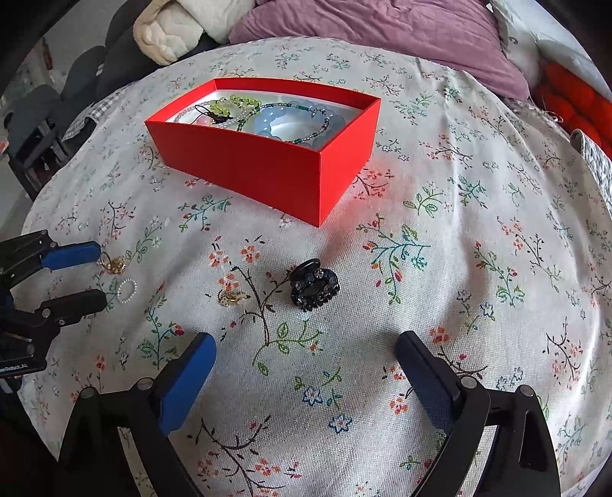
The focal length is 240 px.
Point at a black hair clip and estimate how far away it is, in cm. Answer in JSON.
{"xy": [314, 285], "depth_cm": 10.7}
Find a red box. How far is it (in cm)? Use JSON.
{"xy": [249, 168], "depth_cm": 13.0}
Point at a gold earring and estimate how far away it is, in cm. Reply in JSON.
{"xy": [114, 263], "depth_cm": 14.0}
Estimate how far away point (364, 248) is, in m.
0.128
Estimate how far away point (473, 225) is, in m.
0.141
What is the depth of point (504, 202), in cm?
14.8
